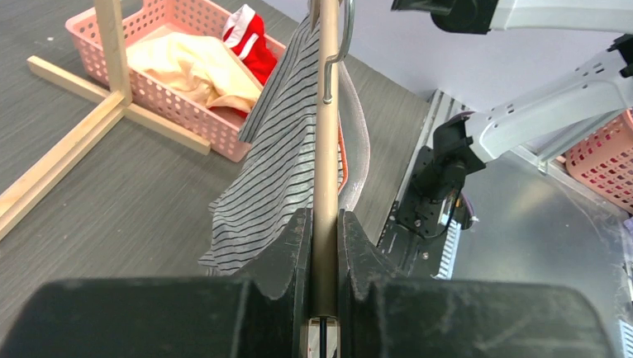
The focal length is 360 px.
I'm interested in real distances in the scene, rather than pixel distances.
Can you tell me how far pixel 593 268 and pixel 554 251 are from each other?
0.314 ft

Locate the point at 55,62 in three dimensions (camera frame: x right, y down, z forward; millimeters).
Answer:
(-390, -175, 537)

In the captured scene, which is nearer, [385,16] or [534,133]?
[534,133]

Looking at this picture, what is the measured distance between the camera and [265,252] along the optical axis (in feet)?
0.32

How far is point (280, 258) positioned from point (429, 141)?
680 mm

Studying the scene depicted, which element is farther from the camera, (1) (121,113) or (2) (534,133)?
(1) (121,113)

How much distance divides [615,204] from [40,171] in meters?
1.09

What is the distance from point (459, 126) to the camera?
1.747 feet

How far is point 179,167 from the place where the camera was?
1.676 feet

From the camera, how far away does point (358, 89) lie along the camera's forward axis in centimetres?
74.3

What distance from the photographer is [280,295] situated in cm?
6.2

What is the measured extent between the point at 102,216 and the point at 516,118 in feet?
1.78

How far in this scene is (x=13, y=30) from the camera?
543 mm

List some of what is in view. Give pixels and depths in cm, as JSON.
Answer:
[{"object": "red underwear", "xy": [253, 38], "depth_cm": 58.4}, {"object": "cream underwear", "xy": [191, 63], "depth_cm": 51.0}]

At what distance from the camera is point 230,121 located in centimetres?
57.8

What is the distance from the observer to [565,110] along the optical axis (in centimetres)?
43.2

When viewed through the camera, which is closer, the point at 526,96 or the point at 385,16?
the point at 526,96

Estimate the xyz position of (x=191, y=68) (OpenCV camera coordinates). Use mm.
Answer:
(-175, -155, 502)
